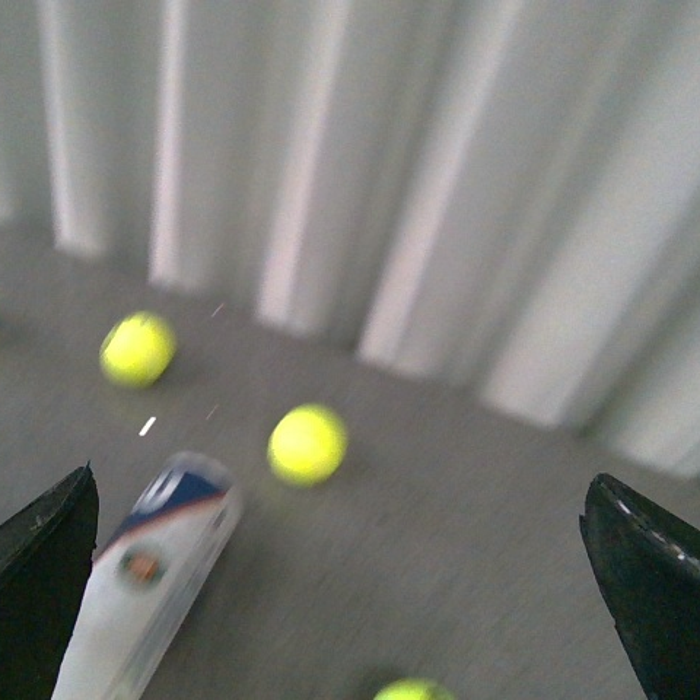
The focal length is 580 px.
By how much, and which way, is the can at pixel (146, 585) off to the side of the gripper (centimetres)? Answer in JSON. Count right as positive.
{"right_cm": -9.2}
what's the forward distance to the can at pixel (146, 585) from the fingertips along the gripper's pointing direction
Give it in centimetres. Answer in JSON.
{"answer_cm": 15.8}
